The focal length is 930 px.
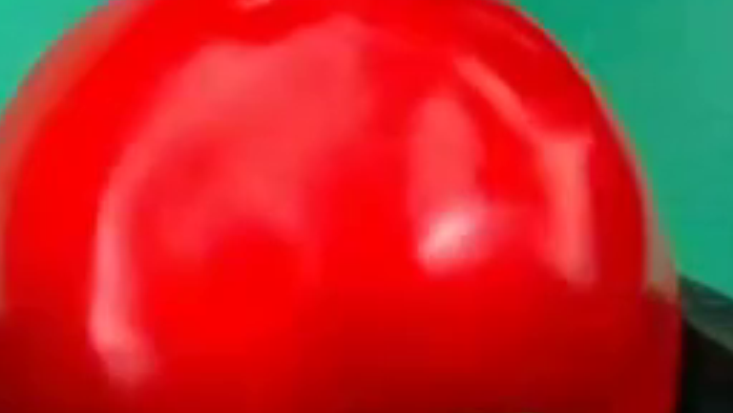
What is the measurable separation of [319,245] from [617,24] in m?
0.220

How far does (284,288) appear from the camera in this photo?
65 mm

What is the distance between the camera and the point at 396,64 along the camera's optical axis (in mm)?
72

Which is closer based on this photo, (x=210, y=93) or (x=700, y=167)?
(x=210, y=93)

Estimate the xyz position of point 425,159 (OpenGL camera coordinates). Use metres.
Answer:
(0.004, 0.004, -0.070)

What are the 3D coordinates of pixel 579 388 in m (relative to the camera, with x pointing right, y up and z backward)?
(0.015, -0.013, -0.073)

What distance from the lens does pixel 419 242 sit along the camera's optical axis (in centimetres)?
6.8

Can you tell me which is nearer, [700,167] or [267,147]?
[267,147]

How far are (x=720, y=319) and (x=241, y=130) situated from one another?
0.159 ft

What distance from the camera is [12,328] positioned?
67 millimetres

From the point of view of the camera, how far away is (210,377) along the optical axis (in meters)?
0.063

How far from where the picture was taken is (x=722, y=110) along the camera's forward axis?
0.274 meters

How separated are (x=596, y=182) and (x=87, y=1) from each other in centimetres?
15.6

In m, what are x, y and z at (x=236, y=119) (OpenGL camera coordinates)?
(-0.010, 0.006, -0.068)

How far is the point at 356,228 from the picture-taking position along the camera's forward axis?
67 millimetres

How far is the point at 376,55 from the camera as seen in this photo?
0.072 m

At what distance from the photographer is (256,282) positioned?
65mm

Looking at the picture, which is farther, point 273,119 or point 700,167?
point 700,167
